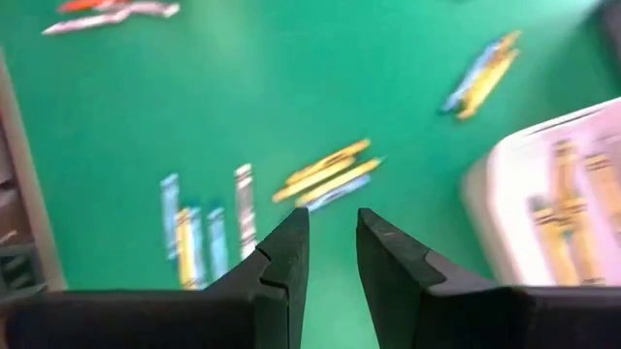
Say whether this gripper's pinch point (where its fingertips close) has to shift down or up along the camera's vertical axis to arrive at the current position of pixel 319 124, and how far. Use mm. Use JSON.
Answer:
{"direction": "up", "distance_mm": 64}

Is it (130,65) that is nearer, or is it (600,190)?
(600,190)

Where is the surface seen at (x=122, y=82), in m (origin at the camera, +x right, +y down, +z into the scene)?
(-0.203, -0.097, 0.342)

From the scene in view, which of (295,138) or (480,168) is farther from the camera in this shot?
(295,138)

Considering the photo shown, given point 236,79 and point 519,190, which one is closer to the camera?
point 519,190

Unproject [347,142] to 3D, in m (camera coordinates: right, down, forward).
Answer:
(0.038, -0.027, 0.304)

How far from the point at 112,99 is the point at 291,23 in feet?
0.692

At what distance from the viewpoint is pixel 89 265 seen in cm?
31.5

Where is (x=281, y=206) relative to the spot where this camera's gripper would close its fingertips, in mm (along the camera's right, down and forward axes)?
(-36, 15, 192)

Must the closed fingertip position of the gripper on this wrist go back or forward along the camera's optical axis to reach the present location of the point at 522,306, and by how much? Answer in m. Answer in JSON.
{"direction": "back", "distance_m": 0.072}

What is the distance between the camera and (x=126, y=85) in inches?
13.40

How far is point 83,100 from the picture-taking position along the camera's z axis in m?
0.344

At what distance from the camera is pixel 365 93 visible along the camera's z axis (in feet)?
1.014

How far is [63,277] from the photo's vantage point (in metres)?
0.316

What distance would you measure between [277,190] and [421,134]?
0.146m

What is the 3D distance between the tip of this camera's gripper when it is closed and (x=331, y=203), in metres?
0.188

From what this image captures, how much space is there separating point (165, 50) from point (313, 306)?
0.306 m

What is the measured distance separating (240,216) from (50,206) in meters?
0.209

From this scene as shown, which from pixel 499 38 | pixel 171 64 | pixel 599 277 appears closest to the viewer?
pixel 599 277

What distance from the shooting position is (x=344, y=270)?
0.286 meters

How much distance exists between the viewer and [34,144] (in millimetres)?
343

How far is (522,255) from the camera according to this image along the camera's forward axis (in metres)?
0.268

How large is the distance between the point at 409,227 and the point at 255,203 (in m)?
0.146

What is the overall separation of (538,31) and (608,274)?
8.87 inches

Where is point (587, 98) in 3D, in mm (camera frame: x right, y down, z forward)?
(255, -67, 284)

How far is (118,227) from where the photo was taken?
0.317m

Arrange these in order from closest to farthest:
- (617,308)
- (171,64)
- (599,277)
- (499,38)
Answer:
(617,308) → (599,277) → (499,38) → (171,64)
